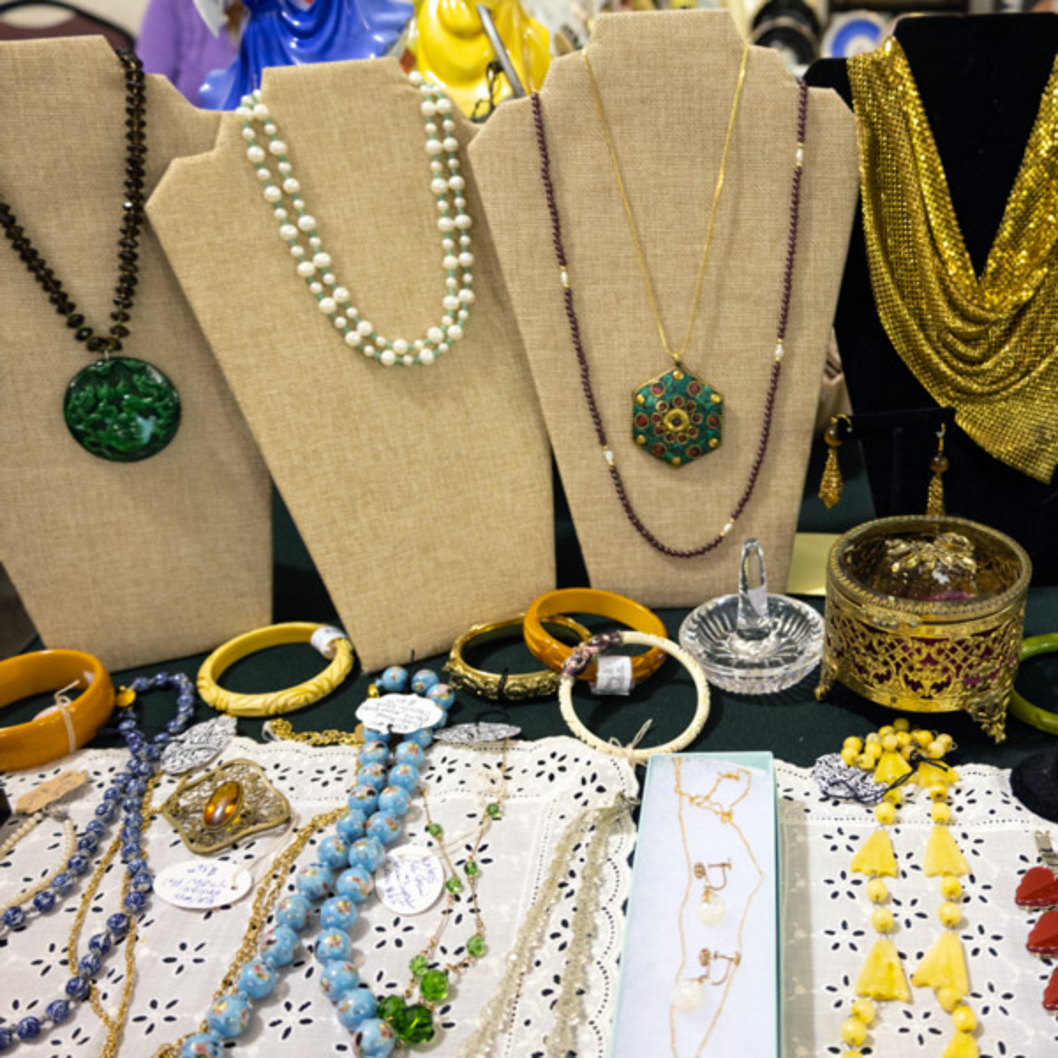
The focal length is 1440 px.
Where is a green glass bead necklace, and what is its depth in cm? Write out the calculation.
Pixel: (469, 953)
Edges: (409, 1044), (505, 741)
Size in pixels = √((505 - 409)² + (1044 - 741)²) = 318 px
Real size ≈ 14.2 cm
Distance from the camera = focal length × real size / size in pixels = 1440 × 14.2 / 318 = 64.3 cm
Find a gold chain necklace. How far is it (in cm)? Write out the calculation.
Pixel: (672, 394)
Edges: (584, 52), (679, 464)
Size in pixels = √((679 - 584)² + (464 - 52)²) = 423 px
Real size ≈ 23.9 cm
Distance from the camera = focal length × real size / size in pixels = 1440 × 23.9 / 423 = 81.4 cm
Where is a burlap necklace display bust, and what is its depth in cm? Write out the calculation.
Pixel: (344, 415)
Edges: (270, 71), (461, 632)
Size in pixels = √((461 - 270)² + (632 - 71)²) = 593 px
Real size ≈ 32.9 cm
Distance from the camera = focal length × real size / size in pixels = 1440 × 32.9 / 593 = 79.9 cm
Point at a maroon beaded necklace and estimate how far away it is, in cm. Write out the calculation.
Pixel: (586, 367)
Edges: (536, 92), (688, 558)
Size in pixels = √((688 - 536)² + (558 - 92)²) = 490 px
Real size ≈ 27.7 cm
Distance from the camera = focal length × real size / size in pixels = 1440 × 27.7 / 490 = 81.4 cm
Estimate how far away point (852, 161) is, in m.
0.78
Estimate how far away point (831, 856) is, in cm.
68.4
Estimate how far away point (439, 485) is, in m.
0.83
